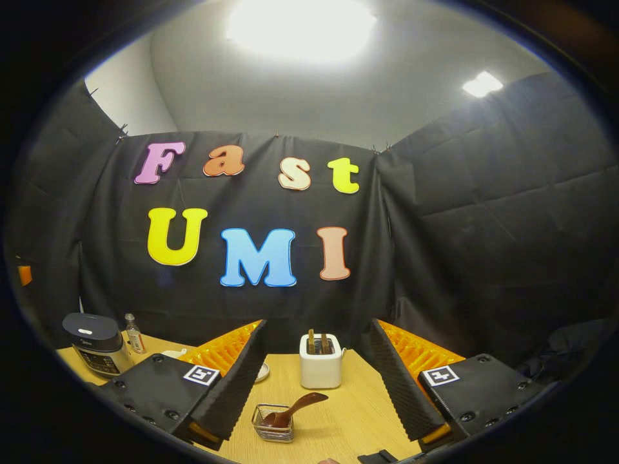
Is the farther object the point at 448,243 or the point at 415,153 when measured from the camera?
the point at 415,153

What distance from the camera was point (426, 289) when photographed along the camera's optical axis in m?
0.851

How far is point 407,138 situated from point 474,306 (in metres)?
1.213

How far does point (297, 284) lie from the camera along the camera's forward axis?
40.00 inches

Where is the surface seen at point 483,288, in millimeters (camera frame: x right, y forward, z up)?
(684, 573, -252)

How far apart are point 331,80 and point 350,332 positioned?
2430mm

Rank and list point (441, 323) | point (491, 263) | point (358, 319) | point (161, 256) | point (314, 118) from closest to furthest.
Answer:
point (491, 263)
point (441, 323)
point (161, 256)
point (358, 319)
point (314, 118)

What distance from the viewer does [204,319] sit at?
0.823 metres

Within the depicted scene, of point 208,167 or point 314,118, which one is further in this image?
point 314,118

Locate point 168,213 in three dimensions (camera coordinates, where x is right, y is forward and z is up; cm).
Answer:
(-73.4, 89.6, 11.0)

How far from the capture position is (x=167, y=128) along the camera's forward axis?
2.612 meters

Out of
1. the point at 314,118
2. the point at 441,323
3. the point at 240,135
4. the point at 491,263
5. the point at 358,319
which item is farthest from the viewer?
the point at 314,118

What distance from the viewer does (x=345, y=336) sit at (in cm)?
99.8

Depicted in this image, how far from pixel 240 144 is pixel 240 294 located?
3.383 feet

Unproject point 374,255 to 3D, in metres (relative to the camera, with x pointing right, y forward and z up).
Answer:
(0.369, 1.140, -0.152)

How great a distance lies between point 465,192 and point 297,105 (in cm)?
218.4

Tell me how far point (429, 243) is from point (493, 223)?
0.361 meters

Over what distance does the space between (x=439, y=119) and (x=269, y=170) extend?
111.5 cm

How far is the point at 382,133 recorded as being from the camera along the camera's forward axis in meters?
1.830

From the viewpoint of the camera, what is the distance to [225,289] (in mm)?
904

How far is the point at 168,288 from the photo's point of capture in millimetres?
805

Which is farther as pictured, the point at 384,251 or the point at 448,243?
the point at 384,251

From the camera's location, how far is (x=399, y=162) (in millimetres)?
1205
